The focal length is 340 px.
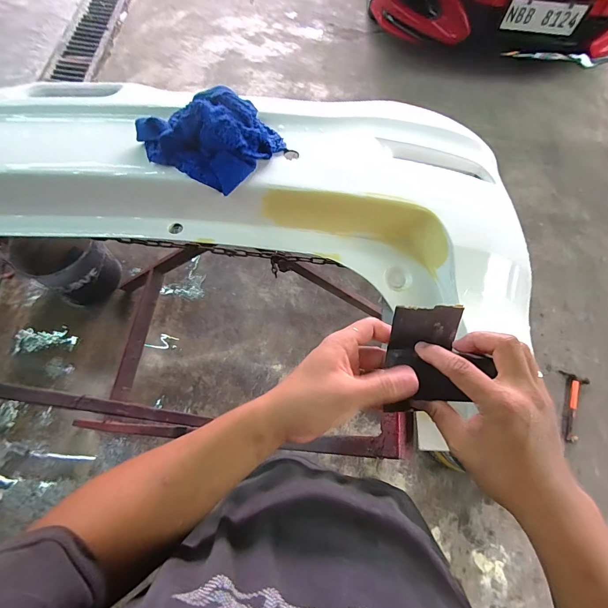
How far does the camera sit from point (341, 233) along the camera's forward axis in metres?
0.521

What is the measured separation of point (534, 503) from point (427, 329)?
16.0cm

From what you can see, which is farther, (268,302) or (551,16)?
(551,16)

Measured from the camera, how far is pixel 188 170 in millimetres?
456

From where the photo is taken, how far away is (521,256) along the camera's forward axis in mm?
566

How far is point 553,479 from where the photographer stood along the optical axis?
26.2 centimetres

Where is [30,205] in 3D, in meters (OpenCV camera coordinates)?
(-0.836, -0.300, 1.039)

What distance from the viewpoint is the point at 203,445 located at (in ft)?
0.983

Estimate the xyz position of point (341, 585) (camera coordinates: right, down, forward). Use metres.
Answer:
(0.026, 0.200, 0.241)

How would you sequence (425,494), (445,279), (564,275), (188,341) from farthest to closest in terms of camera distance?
(564,275)
(188,341)
(425,494)
(445,279)

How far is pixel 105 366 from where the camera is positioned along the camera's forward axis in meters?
1.461

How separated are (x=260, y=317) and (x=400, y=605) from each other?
135.6 centimetres

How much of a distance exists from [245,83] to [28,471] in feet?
7.627

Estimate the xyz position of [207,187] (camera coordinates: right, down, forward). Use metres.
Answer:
(-0.132, -0.159, 0.463)

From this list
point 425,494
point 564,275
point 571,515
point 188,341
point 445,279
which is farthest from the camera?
point 564,275

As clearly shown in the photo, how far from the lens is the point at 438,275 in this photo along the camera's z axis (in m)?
0.499

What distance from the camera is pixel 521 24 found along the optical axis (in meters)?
2.029

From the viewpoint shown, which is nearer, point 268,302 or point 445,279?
point 445,279

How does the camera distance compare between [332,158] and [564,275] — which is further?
[564,275]

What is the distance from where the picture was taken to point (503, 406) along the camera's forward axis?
266 millimetres

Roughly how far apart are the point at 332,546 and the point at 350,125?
0.546 metres

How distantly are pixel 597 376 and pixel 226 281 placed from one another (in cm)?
170.1

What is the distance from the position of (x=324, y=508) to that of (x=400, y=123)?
57.6 centimetres
